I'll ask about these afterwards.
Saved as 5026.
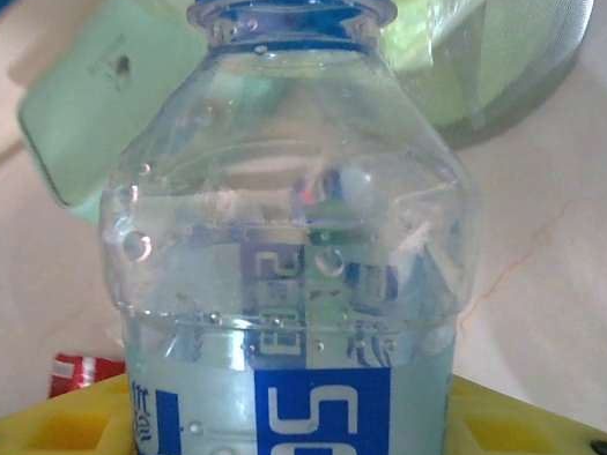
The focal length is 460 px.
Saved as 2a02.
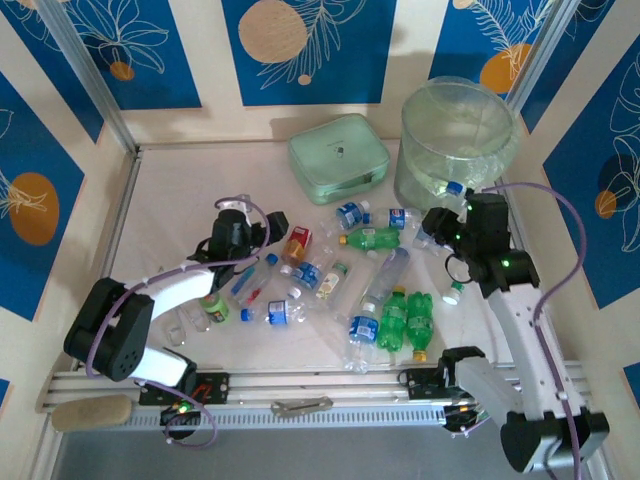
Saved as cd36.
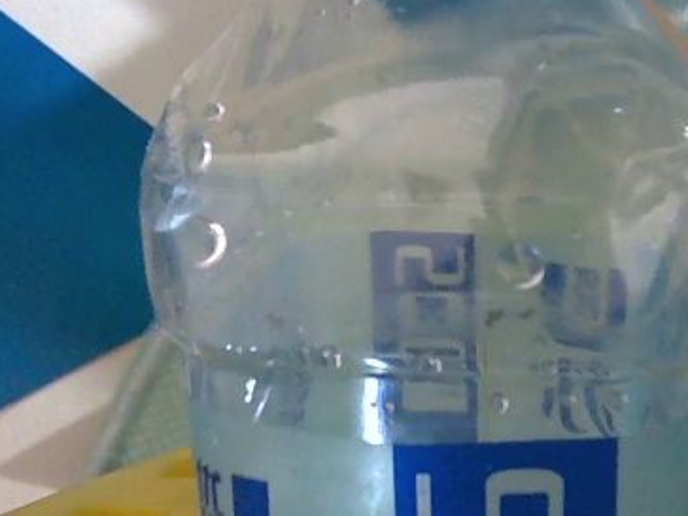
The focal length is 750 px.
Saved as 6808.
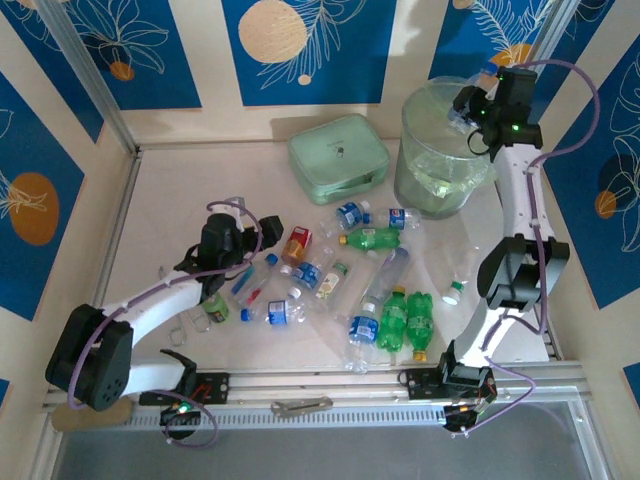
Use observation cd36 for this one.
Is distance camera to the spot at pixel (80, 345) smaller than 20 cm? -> Nope.
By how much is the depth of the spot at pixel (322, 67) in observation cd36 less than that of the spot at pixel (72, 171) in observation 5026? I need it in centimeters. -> 33.9
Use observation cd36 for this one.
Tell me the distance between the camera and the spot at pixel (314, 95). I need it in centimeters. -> 7.1
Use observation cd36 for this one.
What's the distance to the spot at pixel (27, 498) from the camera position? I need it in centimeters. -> 65.3
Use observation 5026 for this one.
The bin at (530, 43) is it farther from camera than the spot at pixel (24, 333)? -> Nope.
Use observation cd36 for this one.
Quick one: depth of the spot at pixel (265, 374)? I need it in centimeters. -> 6.4
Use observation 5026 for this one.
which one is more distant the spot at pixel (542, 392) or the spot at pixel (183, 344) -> spot at pixel (542, 392)
